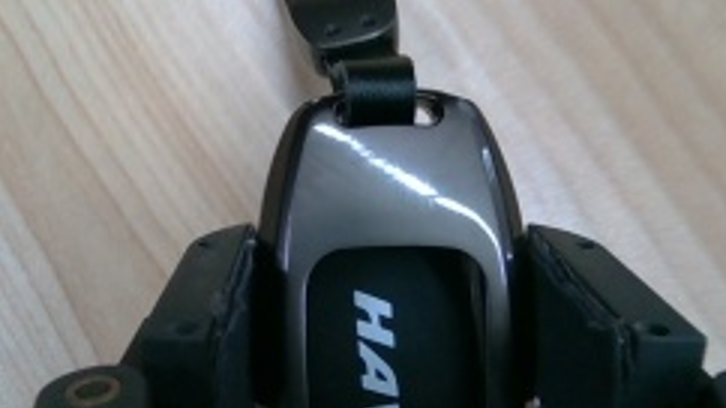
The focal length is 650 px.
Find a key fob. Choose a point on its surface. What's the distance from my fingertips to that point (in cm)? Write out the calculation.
Where the fingertips would meet: pixel (386, 277), depth: about 11.2 cm
Key fob: pixel (391, 394), depth: about 8.5 cm
Forward = object depth - fingertip depth = 8.5 - 11.2 = -2.7 cm
Right of the fingertips: about -0.1 cm
Down from the fingertips: about 1.4 cm
Straight-line distance = sqrt(forward^2 + right^2 + down^2) = sqrt((-2.7)^2 + (-0.1)^2 + 1.4^2) = 3.0 cm
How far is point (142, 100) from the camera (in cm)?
14.4
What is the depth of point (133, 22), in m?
0.146
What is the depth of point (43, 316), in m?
0.138
